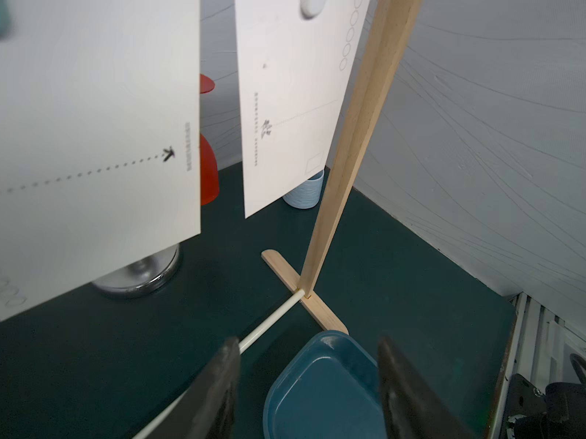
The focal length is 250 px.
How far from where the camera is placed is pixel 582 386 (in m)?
0.297

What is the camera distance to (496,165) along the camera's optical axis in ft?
1.597

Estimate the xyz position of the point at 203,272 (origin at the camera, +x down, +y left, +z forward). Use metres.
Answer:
(0.091, 0.165, 0.473)

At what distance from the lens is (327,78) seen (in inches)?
6.34

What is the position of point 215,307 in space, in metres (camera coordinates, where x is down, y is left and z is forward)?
(0.140, 0.132, 0.435)

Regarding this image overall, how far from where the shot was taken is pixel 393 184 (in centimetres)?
67.6

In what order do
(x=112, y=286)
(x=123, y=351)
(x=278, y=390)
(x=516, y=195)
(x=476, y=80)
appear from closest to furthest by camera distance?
(x=278, y=390)
(x=123, y=351)
(x=112, y=286)
(x=476, y=80)
(x=516, y=195)

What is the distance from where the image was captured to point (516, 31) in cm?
38.7

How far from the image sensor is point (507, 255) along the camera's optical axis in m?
0.540

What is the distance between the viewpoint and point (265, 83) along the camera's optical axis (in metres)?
0.128

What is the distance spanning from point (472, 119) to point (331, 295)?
1.464 ft

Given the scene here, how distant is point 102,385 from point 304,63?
44.3 centimetres

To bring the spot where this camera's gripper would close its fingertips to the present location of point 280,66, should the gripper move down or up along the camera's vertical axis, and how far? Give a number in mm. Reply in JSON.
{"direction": "up", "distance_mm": 124}

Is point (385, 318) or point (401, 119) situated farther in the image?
point (401, 119)

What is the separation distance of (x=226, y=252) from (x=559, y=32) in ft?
2.183

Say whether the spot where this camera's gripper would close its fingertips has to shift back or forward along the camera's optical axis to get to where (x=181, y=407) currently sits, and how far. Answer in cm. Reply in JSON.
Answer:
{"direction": "back", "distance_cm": 3.0}

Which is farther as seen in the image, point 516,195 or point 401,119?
point 401,119

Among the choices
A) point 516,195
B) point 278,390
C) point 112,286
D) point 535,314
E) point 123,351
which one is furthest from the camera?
point 535,314

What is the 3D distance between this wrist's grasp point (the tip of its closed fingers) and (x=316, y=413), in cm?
33.5

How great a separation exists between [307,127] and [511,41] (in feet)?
1.597

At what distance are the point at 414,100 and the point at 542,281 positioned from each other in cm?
47.2

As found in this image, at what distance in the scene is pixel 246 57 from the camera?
0.370 feet

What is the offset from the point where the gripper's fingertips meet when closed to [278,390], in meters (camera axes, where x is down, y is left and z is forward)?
(0.161, 0.024, 0.231)

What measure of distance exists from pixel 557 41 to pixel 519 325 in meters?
0.496

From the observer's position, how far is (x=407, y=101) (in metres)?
0.562

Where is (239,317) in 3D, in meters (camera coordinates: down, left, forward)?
(0.156, 0.090, 0.429)

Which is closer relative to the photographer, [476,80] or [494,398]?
[494,398]
